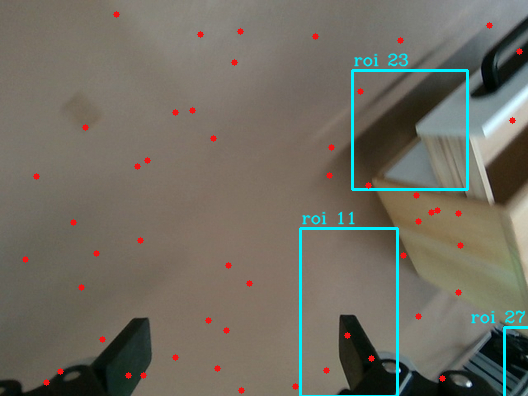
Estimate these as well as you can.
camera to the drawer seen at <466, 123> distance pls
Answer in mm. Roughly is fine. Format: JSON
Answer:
{"result_mm": 314}
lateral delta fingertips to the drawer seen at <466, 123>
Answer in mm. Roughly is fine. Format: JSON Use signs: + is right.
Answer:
{"right_mm": 208}
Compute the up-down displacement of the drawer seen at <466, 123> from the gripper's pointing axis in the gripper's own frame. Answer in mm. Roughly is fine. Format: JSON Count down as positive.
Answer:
{"down_mm": -125}
